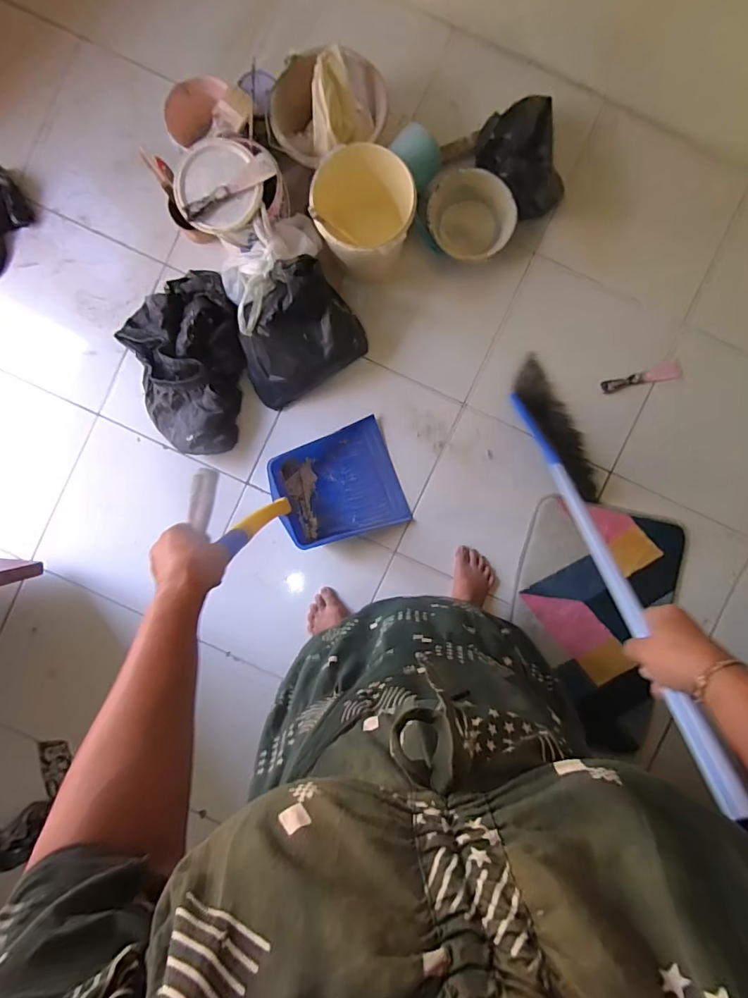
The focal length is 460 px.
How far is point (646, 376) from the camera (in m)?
1.102
